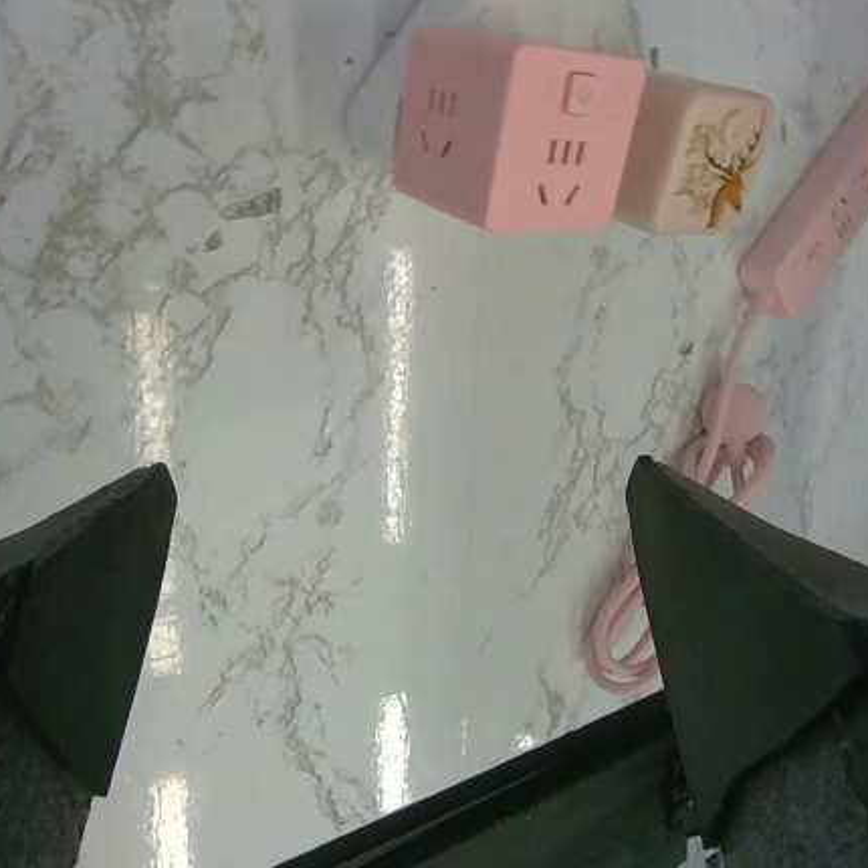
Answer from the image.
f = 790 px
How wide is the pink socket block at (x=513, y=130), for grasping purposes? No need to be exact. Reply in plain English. The pink socket block at (x=513, y=130) is roughly 2 in across.
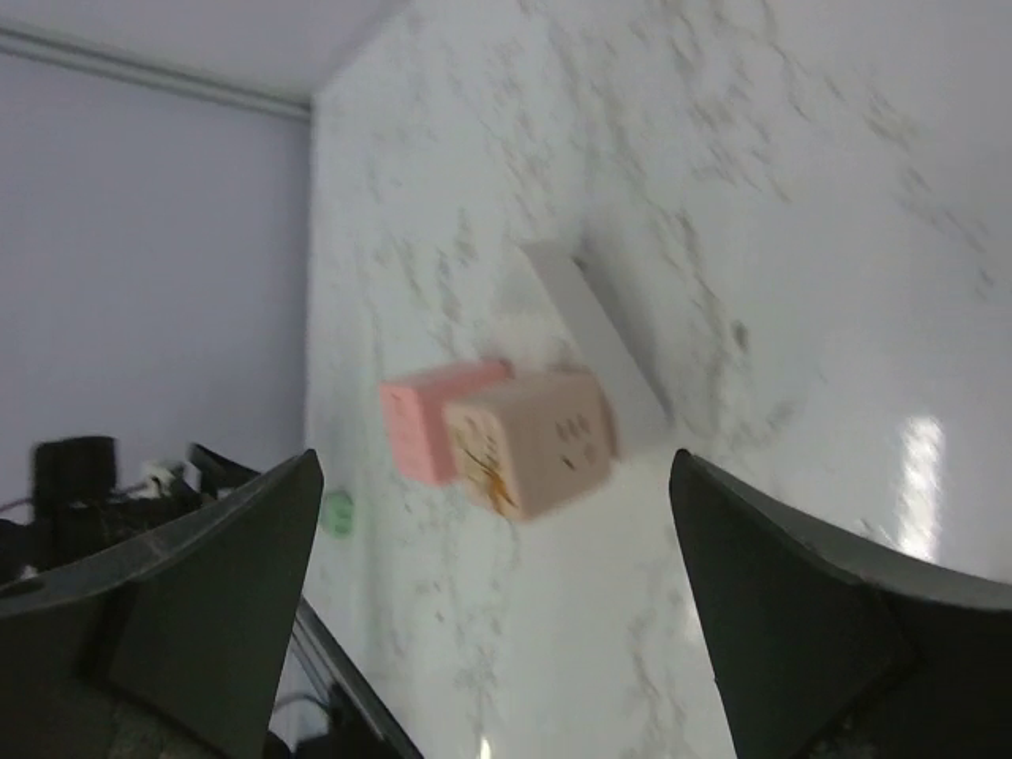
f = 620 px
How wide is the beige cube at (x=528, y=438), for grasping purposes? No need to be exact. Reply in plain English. The beige cube at (x=528, y=438) is roughly 3 in across.
